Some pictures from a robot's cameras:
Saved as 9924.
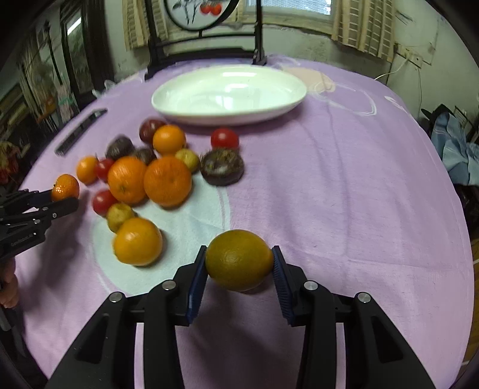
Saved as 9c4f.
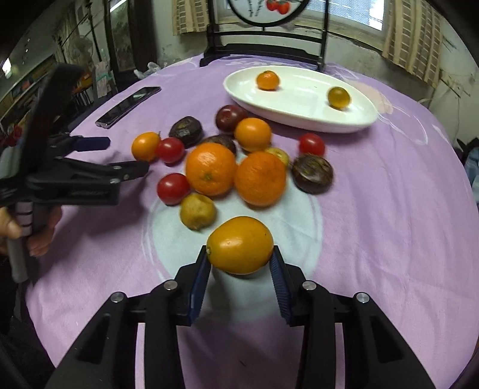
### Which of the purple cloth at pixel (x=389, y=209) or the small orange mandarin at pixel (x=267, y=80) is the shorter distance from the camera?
The purple cloth

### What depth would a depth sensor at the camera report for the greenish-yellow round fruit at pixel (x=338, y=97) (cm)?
22.9 centimeters

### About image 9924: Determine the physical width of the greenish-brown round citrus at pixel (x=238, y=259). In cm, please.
3.7 centimeters

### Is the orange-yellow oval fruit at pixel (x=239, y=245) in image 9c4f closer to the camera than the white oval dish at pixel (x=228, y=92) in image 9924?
Yes

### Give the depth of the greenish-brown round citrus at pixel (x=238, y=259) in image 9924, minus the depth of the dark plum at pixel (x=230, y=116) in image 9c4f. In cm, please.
-9.6 centimeters

